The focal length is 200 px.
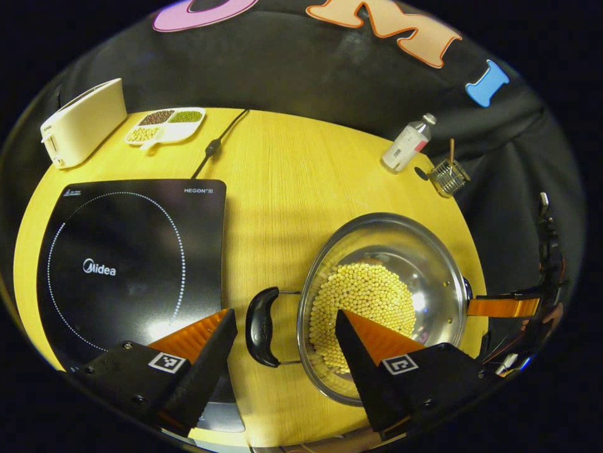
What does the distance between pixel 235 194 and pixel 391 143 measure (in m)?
0.51

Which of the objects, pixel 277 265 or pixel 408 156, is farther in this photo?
pixel 408 156

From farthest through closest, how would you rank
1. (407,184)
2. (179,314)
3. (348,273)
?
(407,184) > (348,273) > (179,314)

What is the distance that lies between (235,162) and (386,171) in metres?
0.34

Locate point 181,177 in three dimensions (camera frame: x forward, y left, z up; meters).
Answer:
(0.261, 0.182, 0.088)

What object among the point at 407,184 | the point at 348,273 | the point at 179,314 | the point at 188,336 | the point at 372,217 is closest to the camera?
the point at 188,336

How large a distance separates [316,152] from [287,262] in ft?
0.88

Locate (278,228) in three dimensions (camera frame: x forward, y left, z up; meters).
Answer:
(0.267, 0.031, -0.002)

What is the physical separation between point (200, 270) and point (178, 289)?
0.03 meters

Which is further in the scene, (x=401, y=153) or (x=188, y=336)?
(x=401, y=153)

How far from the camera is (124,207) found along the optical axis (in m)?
0.16

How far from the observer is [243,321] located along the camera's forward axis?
190mm

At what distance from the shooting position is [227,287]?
0.677 feet

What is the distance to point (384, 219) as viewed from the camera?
0.23 metres

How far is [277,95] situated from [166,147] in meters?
0.29

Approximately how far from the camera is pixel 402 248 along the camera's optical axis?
0.844ft

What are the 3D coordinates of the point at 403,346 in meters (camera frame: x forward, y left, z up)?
(0.084, -0.060, -0.077)

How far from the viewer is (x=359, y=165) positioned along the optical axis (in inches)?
16.18

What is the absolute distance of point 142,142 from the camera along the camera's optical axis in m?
0.26

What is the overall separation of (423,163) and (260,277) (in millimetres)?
641

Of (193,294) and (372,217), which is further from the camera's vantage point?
(372,217)

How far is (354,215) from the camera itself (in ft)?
1.06

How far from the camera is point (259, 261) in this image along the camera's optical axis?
0.23 metres
